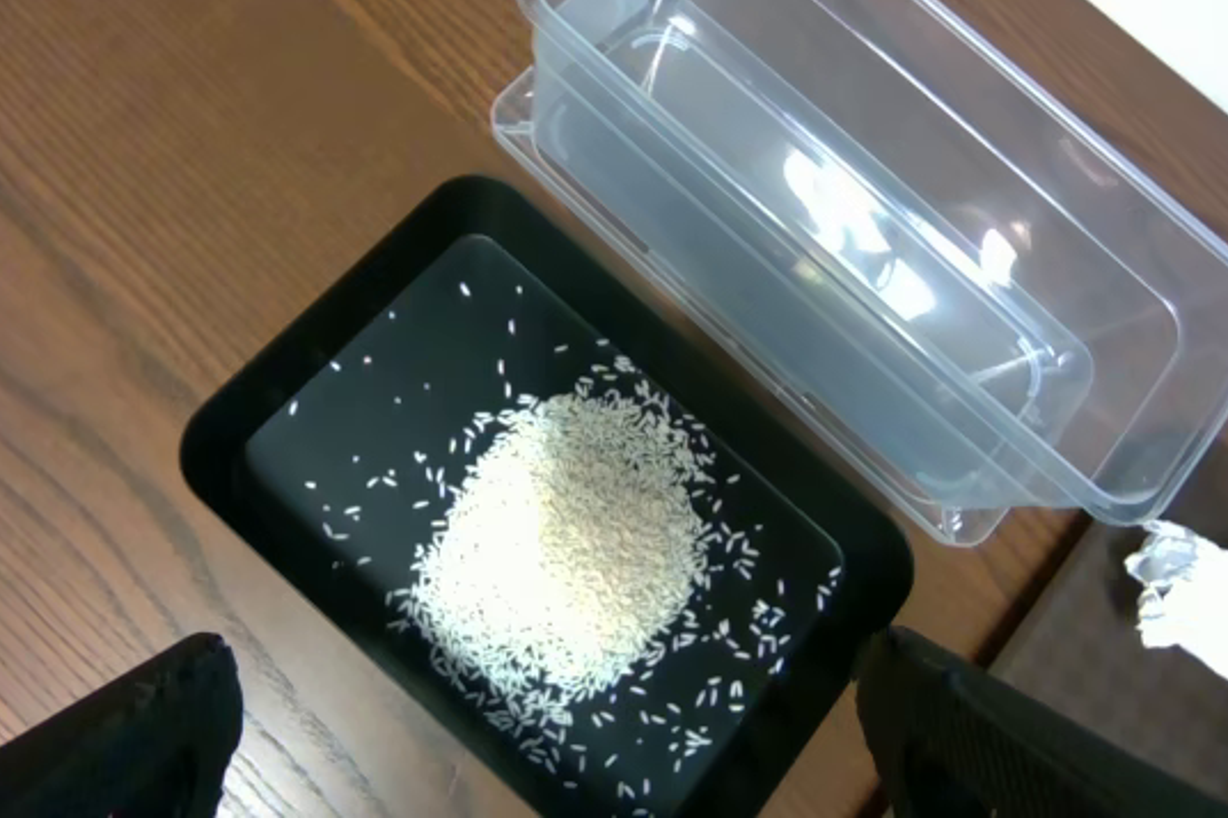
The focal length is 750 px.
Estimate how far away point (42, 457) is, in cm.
32.4
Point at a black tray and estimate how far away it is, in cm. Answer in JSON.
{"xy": [392, 315], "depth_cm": 35.5}
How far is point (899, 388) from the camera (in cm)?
30.2
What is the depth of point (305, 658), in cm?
31.8
